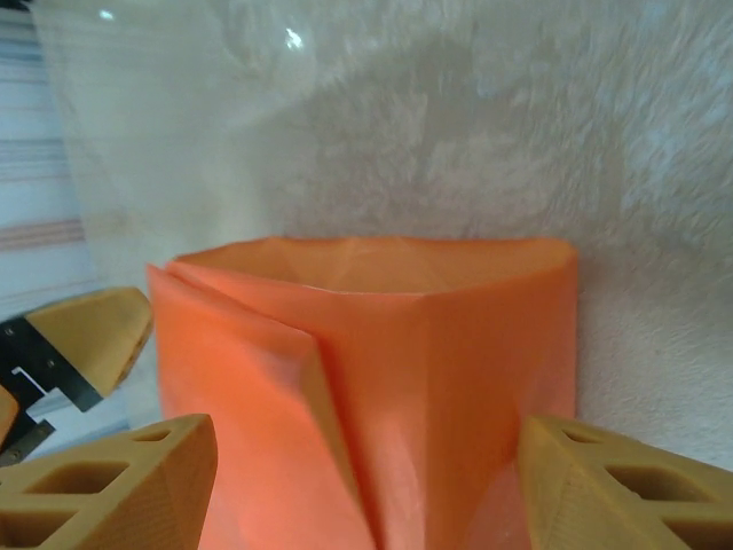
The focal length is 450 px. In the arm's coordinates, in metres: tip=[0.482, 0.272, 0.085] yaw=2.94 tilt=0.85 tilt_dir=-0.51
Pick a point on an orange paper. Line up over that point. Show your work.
Orange paper: pixel (441, 340)
Where the gripper would land: (367, 434)
Gap right in the picture ≈ 0.012 m
Gap up in the picture ≈ 0.023 m
Picture right, in the arm's axes = (cos(yaw), sin(yaw)) = (cos(2.94), sin(2.94)) = (-0.980, 0.200)
Picture up, in the arm's axes = (-sin(yaw), cos(yaw)) = (-0.200, -0.980)
Move = gap right × picture right + gap up × picture up = 0.012 × (-0.980, 0.200) + 0.023 × (-0.200, -0.980) = (-0.016, -0.020) m
Target = tip + move = (0.482, 0.272) + (-0.016, -0.020) = (0.466, 0.252) m
Distance to move = √((-0.016)² + (-0.020)²) = 0.026 m
Already lined up (within 0.02 m)? 0.026 ≥ 0.02, so no
